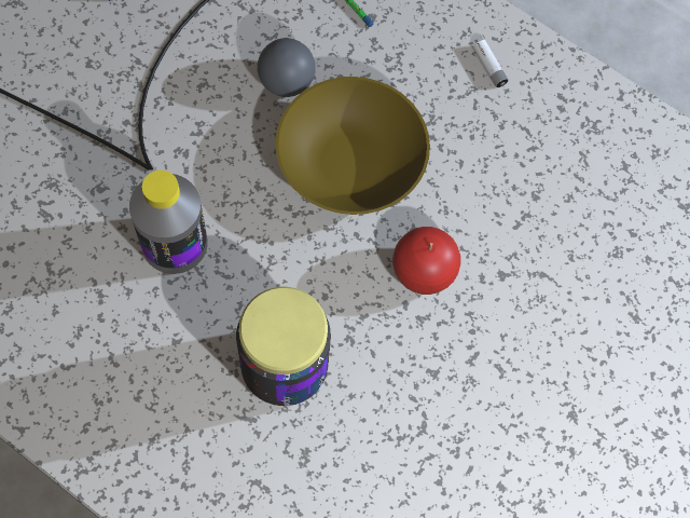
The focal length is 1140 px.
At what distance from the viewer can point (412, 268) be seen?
1.01m

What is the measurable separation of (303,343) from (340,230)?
18.5 cm

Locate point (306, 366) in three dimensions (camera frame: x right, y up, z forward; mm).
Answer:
(-31, -87, 922)

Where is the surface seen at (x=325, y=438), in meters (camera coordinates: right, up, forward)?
(-0.018, -0.158, 1.002)

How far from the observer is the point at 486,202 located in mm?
1094

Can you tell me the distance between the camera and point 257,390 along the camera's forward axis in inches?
38.73

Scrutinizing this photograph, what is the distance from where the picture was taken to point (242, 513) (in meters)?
0.97

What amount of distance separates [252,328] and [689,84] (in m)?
1.23

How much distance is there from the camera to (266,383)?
37.26 inches

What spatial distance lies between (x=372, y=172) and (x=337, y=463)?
0.28m

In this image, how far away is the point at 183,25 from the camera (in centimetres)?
115.0

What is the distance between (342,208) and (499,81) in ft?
0.70

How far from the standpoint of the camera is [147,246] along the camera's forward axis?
1007 mm

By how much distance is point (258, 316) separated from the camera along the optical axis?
0.93 metres

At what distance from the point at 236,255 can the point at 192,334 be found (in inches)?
3.39

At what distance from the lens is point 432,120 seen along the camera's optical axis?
1.12 metres

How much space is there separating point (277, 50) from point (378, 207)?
0.599 feet

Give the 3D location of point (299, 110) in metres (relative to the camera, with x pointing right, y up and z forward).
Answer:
(-0.044, 0.142, 1.090)
